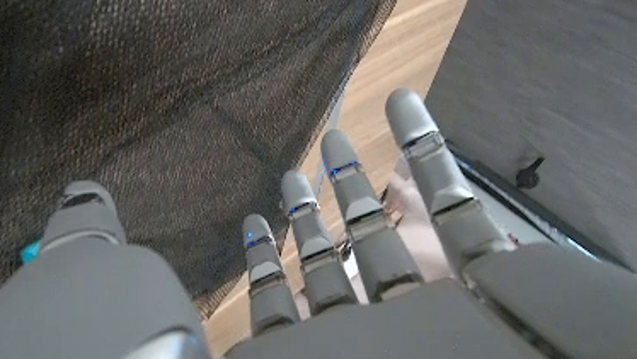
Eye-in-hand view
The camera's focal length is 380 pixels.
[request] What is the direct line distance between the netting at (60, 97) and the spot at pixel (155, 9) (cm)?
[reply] Roughly 7.3 centimetres
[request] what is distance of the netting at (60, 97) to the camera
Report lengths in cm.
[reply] Roughly 20.0 centimetres
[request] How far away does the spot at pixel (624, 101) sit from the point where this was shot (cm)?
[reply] Roughly 160.5 centimetres
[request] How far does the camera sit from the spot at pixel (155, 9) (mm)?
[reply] Roughly 218 millimetres
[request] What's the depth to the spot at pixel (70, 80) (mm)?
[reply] Roughly 200 millimetres
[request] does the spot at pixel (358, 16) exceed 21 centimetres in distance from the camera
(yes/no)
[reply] Yes
